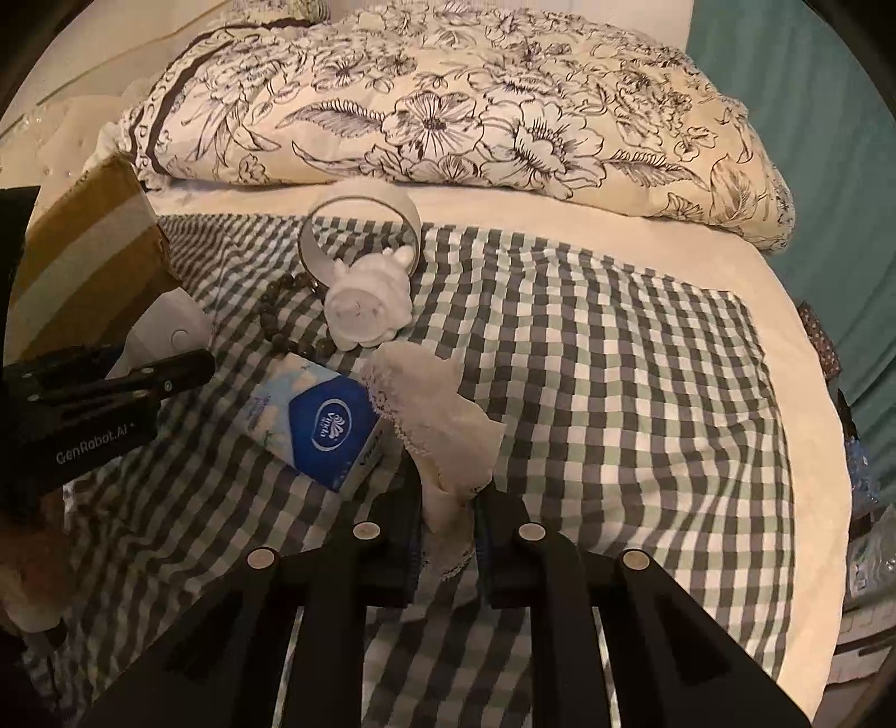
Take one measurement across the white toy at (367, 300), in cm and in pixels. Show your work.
Actual size ~ 5.1 cm
Edges: (324, 310), (410, 291)
Size in pixels = sqrt((410 - 324)**2 + (310 - 291)**2) = 88 px
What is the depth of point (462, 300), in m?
0.217
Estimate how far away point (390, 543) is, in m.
0.073
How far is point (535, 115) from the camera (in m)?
0.265
